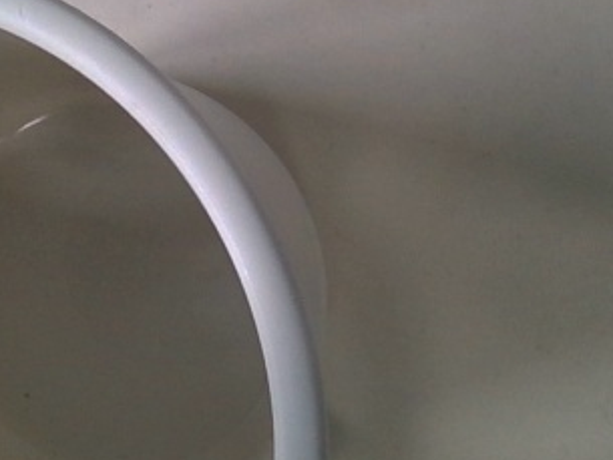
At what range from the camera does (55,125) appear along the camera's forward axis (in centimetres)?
15.9

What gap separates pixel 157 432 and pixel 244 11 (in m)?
0.09

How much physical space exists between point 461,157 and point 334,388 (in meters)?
0.05

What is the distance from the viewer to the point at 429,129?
0.15m

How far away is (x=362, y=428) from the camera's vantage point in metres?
0.16

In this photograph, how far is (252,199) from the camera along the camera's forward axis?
0.240ft

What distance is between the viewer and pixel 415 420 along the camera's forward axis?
0.520 ft

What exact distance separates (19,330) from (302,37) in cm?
8.2

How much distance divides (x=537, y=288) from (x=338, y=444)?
0.05 m

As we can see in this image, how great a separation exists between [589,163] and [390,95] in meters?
0.04

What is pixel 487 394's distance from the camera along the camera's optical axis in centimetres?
15.7

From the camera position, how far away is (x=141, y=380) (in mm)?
160

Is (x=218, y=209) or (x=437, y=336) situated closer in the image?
(x=218, y=209)

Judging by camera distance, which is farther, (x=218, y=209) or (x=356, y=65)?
(x=356, y=65)

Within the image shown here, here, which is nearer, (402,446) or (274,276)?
(274,276)

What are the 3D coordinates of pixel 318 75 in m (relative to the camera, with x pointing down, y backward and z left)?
(-0.030, -0.155, -0.002)

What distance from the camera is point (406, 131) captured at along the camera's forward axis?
6.09 inches

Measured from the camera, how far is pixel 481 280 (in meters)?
0.16

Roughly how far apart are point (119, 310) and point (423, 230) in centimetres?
6.2

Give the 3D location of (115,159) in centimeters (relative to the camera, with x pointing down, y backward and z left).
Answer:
(-1.4, -15.9, 3.9)

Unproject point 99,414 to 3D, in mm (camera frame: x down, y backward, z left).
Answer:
(37, -160, 42)
